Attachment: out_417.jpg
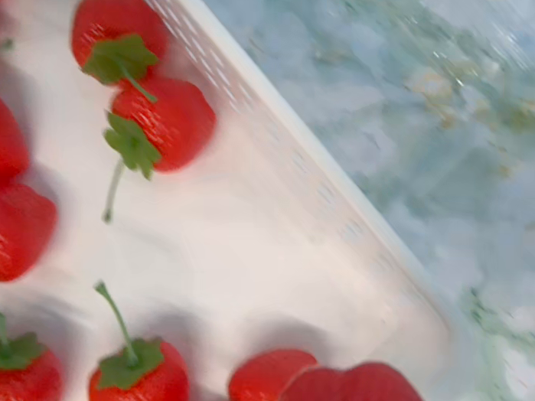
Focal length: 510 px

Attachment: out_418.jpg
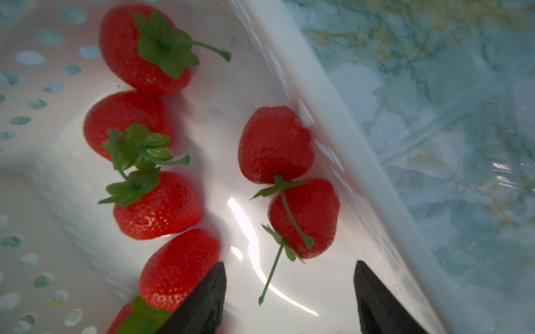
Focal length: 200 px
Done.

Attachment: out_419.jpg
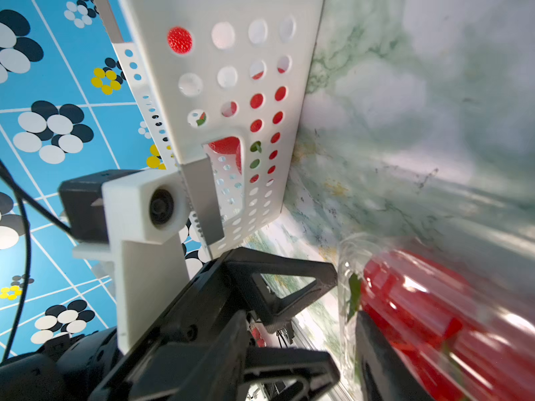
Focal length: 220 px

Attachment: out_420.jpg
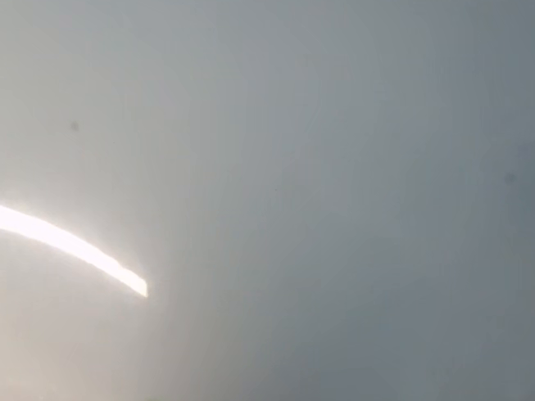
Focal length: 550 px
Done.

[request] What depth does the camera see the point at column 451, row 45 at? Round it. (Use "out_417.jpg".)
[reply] 26 cm.
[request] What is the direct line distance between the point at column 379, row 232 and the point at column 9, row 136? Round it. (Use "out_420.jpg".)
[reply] 4 cm.
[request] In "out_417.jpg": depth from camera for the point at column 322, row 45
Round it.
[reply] 27 cm.
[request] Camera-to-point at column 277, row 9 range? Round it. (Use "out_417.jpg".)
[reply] 27 cm.
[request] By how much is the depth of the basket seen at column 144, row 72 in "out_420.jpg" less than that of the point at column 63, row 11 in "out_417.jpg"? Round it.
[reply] 21 cm.
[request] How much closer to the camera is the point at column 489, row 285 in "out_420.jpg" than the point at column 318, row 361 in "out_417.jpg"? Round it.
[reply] 17 cm.
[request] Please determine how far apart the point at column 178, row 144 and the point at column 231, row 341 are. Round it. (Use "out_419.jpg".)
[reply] 8 cm.
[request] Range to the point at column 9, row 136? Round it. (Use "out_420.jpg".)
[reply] 6 cm.
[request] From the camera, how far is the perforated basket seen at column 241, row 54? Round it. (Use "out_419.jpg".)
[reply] 9 cm.
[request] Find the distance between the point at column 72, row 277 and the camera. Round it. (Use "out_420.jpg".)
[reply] 7 cm.
